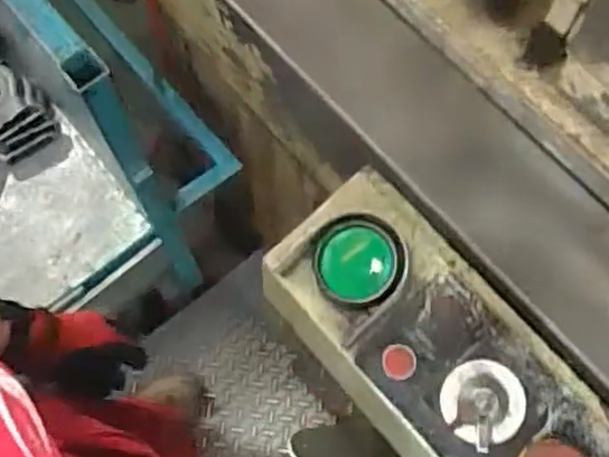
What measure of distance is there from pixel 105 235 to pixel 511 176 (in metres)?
0.622

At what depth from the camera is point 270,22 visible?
74.2 centimetres

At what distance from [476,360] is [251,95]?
40.5 cm

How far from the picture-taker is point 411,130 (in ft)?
2.322

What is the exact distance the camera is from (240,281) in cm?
139.7

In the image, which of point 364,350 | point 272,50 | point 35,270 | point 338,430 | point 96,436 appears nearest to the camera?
point 96,436

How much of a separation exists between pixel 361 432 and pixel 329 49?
79.4cm

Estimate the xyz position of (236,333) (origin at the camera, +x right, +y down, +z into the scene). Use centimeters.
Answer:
(-12.3, 19.0, 134.4)

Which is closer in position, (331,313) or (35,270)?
(331,313)

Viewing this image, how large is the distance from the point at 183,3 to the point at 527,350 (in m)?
0.532

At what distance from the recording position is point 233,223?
1.620 meters

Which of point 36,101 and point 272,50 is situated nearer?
point 272,50

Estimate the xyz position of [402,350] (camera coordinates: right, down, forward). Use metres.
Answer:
(0.083, 0.103, 0.629)

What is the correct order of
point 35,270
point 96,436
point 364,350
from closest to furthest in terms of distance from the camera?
point 96,436
point 364,350
point 35,270

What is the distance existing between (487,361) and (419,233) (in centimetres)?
12.4

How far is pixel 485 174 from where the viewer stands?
68.0 centimetres

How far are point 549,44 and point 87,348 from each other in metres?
0.496

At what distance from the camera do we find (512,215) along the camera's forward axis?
2.208ft

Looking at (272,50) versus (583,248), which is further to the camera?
(272,50)

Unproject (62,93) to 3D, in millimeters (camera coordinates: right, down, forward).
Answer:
(-368, -205, 1123)

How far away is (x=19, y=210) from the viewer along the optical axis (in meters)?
1.081

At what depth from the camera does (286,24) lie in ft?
2.429

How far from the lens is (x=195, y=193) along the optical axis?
1.127 meters
